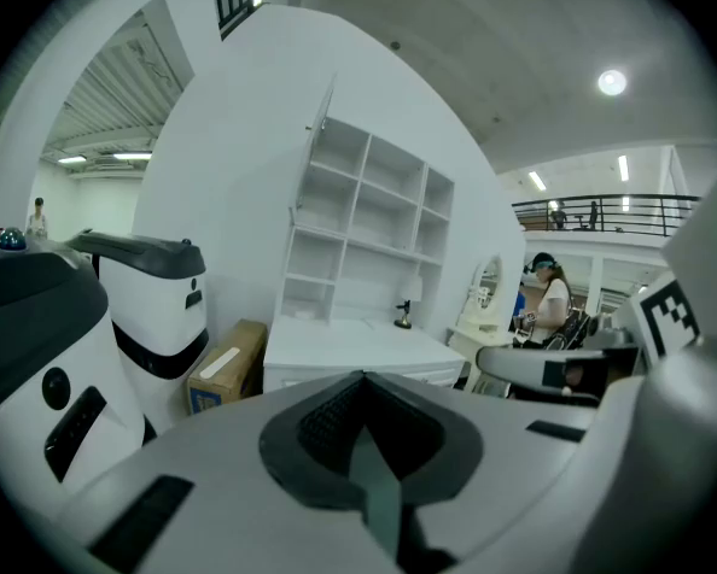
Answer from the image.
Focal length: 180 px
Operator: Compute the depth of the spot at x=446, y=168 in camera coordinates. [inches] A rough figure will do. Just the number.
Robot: 52
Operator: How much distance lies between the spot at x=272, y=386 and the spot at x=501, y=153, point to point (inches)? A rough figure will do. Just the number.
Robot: 214
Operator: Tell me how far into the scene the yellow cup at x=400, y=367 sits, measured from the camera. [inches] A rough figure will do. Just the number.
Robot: Not in view
